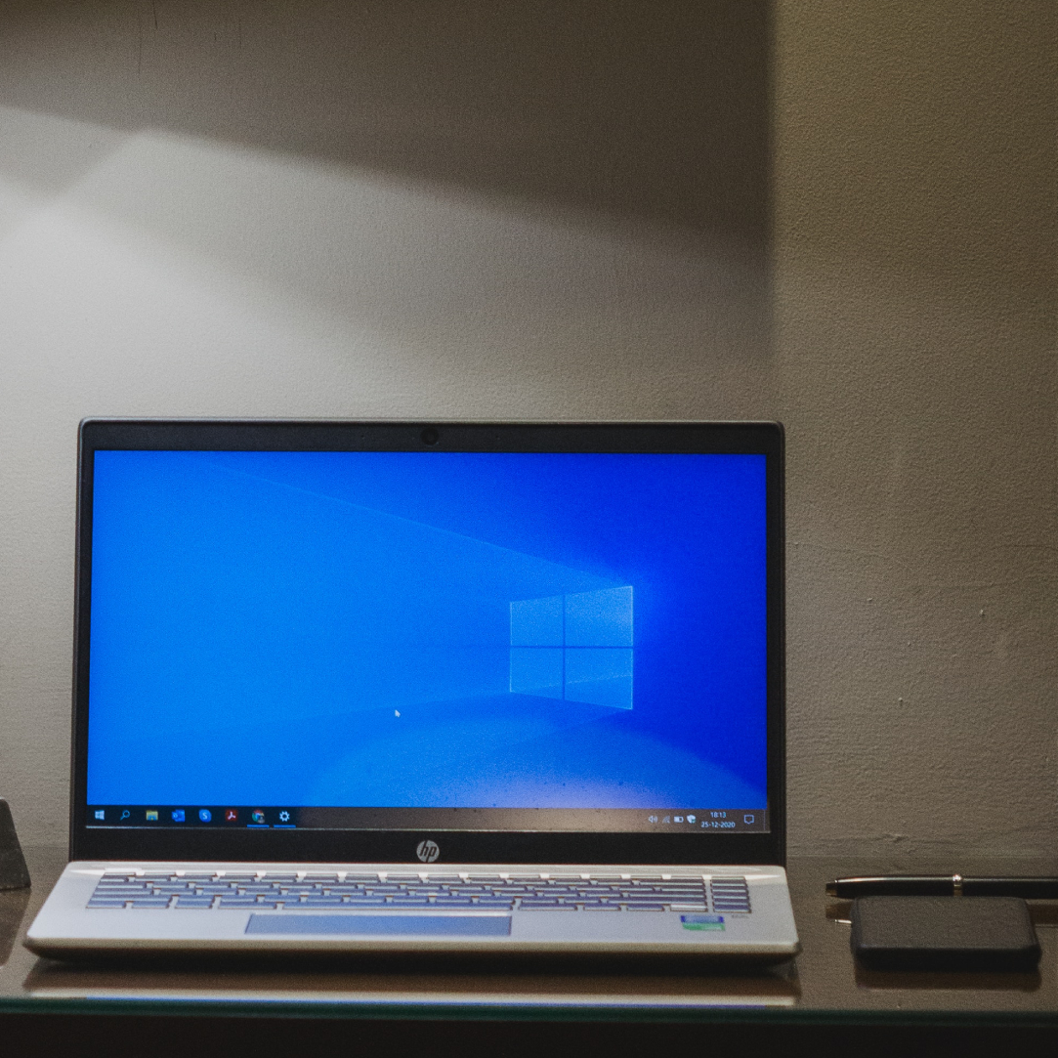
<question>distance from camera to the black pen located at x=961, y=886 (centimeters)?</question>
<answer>Approx. 105.9 centimeters</answer>
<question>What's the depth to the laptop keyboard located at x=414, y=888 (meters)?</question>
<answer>Approx. 1.024 meters</answer>
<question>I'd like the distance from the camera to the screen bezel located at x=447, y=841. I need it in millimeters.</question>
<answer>Approx. 1078 millimeters</answer>
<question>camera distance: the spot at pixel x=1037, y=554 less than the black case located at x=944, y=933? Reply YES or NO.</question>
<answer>NO</answer>
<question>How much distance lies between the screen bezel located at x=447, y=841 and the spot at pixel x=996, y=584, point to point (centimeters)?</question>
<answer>Approx. 35.2 centimeters</answer>
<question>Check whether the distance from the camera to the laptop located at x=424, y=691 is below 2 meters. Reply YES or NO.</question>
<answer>YES</answer>
